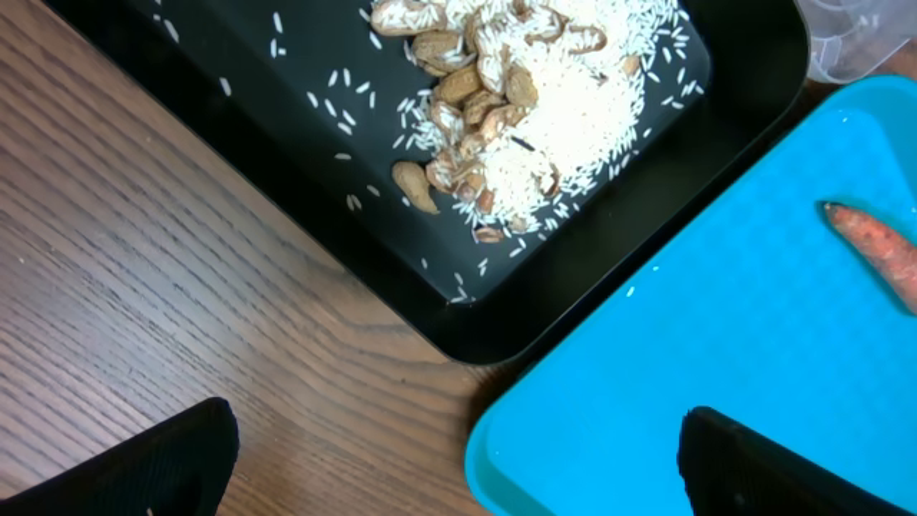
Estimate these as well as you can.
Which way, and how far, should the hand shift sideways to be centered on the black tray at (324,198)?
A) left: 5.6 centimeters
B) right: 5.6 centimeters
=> A
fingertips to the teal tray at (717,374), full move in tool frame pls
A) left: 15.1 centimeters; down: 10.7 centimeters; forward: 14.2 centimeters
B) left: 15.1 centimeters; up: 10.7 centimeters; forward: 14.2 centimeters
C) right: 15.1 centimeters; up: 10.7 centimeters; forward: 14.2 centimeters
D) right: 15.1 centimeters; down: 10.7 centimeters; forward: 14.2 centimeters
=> D
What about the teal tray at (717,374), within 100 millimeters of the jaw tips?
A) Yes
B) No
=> B
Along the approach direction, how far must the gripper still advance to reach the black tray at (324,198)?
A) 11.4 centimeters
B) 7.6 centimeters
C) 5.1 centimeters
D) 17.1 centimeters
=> A
